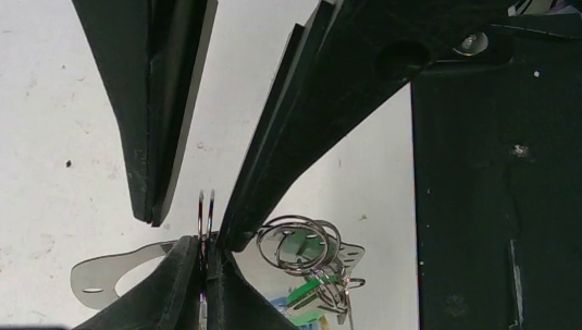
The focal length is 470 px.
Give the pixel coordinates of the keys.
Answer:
(310, 272)

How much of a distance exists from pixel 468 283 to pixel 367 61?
0.30 m

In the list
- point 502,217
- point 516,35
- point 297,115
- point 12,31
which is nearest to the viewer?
point 297,115

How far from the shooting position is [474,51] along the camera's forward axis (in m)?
0.43

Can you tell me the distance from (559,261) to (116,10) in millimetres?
353

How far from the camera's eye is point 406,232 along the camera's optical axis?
36.4 cm

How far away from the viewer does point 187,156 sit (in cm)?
40.6

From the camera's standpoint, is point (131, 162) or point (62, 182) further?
point (62, 182)

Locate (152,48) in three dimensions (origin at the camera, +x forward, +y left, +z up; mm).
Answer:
(86, 26, 22)

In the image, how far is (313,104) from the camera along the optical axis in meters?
0.09

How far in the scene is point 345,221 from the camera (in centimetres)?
37.0

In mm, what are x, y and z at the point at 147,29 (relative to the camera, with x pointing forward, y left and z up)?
(82, 25, 24)

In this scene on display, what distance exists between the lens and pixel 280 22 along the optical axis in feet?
1.53

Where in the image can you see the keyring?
(205, 211)

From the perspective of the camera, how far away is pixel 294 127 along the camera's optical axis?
9.6 centimetres

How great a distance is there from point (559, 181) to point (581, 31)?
14.2 cm

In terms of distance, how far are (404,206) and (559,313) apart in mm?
120

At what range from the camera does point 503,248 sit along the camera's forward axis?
352 mm

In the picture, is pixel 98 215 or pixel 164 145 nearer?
pixel 164 145
